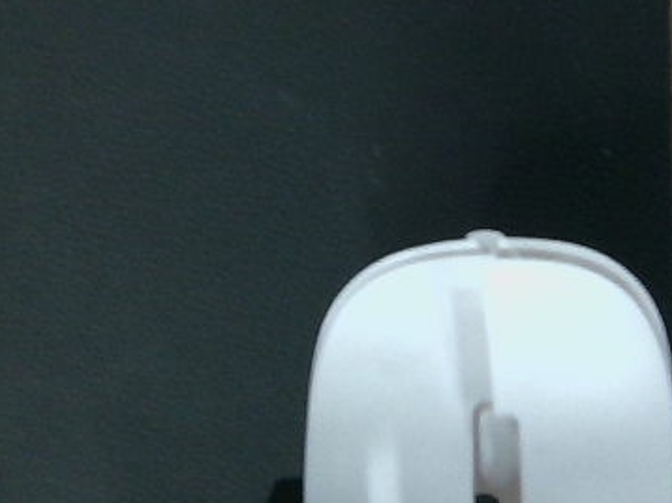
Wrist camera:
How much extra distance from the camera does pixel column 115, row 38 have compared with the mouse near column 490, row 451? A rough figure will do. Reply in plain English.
The gap is 59 mm.
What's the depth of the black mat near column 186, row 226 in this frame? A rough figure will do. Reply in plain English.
About 191 mm from the camera.
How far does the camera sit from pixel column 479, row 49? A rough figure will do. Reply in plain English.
The depth is 180 mm.
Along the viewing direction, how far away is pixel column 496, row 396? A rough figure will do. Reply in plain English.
Close to 127 mm.
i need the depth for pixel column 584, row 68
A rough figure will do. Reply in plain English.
It's 179 mm away.
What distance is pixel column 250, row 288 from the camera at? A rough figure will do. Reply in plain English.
It's 192 mm away.
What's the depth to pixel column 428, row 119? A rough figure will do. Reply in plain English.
Close to 183 mm.
